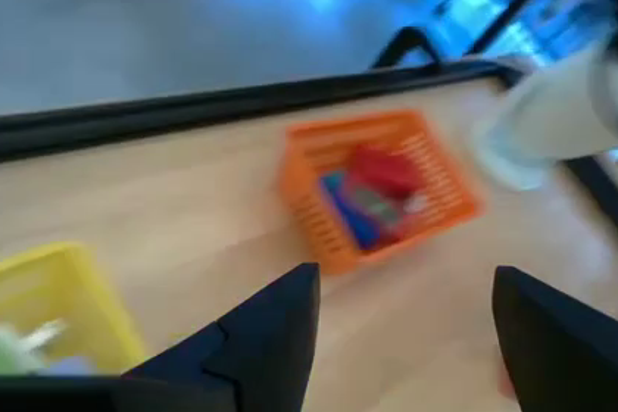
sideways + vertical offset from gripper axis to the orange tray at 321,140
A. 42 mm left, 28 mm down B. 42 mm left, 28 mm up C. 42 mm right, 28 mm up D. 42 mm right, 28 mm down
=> A.
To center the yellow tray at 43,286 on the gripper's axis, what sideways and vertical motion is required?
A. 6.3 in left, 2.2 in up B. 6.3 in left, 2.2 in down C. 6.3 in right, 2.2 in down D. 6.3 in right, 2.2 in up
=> B.
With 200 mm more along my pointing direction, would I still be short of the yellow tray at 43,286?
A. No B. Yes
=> A.
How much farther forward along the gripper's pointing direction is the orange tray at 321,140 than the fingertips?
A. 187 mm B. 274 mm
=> B.
